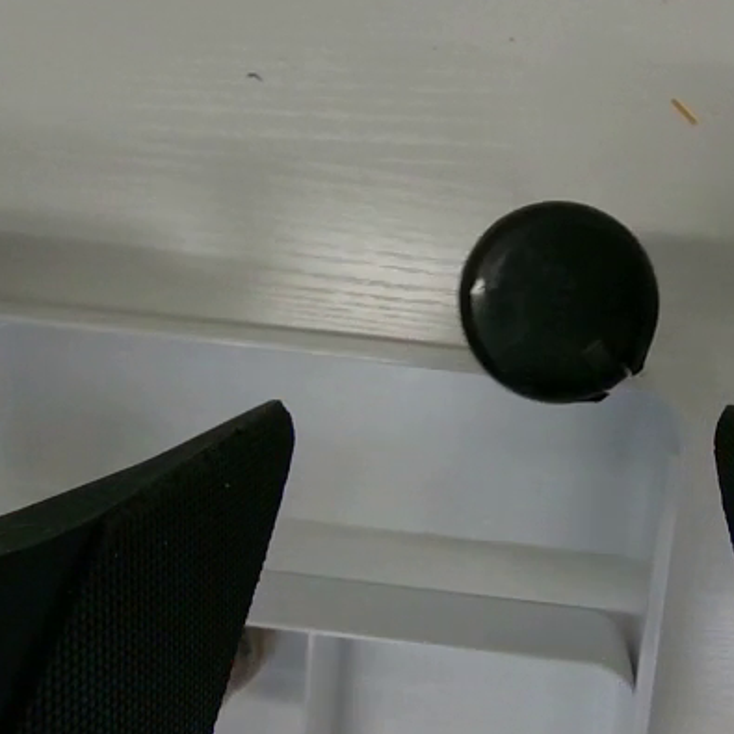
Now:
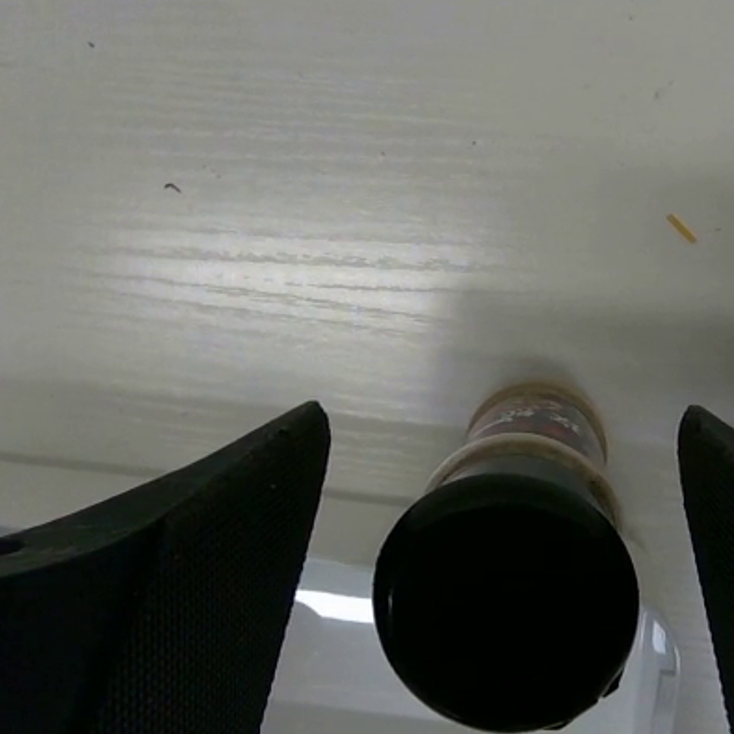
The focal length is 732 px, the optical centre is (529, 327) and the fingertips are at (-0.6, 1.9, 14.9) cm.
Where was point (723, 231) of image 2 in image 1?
[720, 114]
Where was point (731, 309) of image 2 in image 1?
[726, 180]
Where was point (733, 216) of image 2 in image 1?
[728, 101]
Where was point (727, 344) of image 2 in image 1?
[724, 211]
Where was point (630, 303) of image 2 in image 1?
[642, 176]
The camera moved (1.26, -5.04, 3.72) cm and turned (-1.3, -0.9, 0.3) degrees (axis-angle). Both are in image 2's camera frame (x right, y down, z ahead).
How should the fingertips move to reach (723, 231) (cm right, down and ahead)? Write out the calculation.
Same point in image 1: (720, 114)
Lens distortion: small
Without the rotation = (720, 114) rotated by (1.3, 0.9, -0.3) degrees = (733, 94)
Shift in y = 94 - 231 = -137 px
Pixels from centre = 94 - 327 = -233 px
Depth = (focal length × move down - pixels from centre × move ahead) / shift = (732 × (-5.04) - (-233) × 3.72) / (-137) = (-3689.28 - (-866.76)) / (-137) = -2822.52 / (-137) = 20.6 cm
Right of the camera = (x - centre x) × depth / focal length = (723 - 529) × 20.6 / 732 = 5.5 cm
Down from the camera = (y - centre y) × depth / focal length = (231 - 327) × 20.6 / 732 = -2.7 cm
From the fingertips = (right, down, depth) - fingertips = (5.5, -2.7, 20.6) - (-0.6, 1.9, 14.9) = (6.1, -4.6, 5.7) cm
Between the fingers? no
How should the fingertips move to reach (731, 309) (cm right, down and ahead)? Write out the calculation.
Same point in image 1: (726, 180)
Lens distortion: small
Without the rotation = (726, 180) rotated by (1.3, 0.9, -0.3) degrees = (739, 161)
Shift in y = 161 - 309 = -148 px
Pixels from centre = 161 - 327 = -166 px
Depth = (focal length × move down - pixels from centre × move ahead) / shift = (732 × (-5.04) - (-166) × 3.72) / (-148) = (-3689.28 - (-617.52)) / (-148) = -3071.76 / (-148) = 20.8 cm
Right of the camera = (x - centre x) × depth / focal length = (731 - 529) × 20.8 / 732 = 5.7 cm
Down from the camera = (y - centre y) × depth / focal length = (309 - 327) × 20.8 / 732 = -0.5 cm
From the fingertips = (right, down, depth) - fingertips = (5.7, -0.5, 20.8) - (-0.6, 1.9, 14.9) = (6.3, -2.4, 5.9) cm
Between the fingers? no
